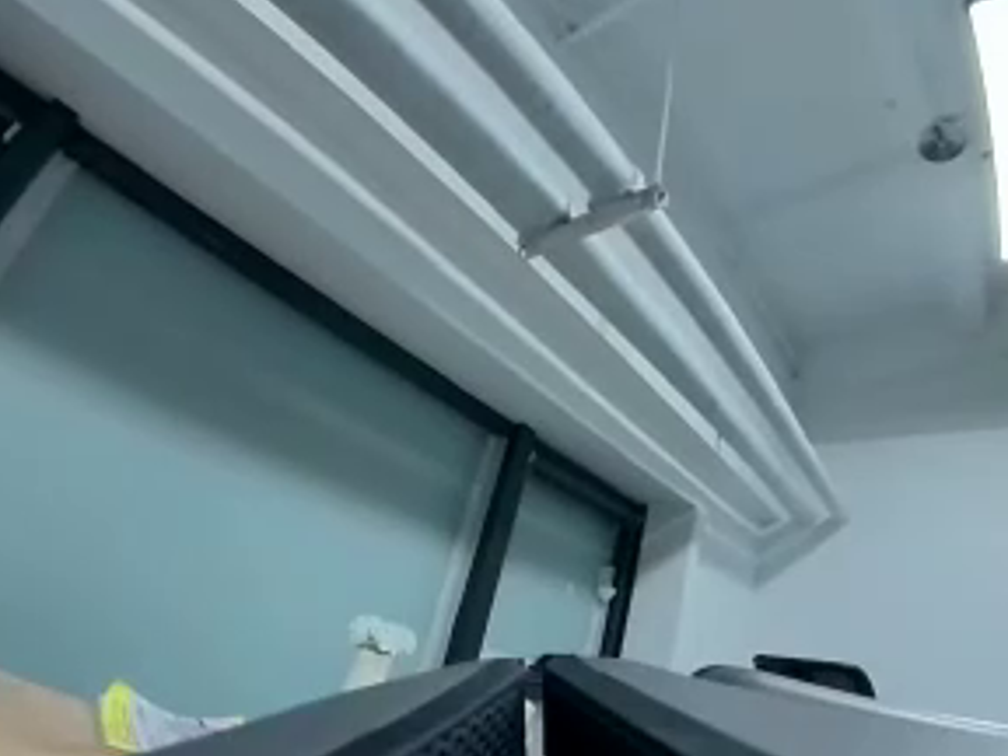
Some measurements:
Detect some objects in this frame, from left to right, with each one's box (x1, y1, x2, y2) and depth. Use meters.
1. yellow and white packet: [98, 679, 245, 752]; 0.591 m
2. white bottle: [343, 616, 416, 690]; 0.845 m

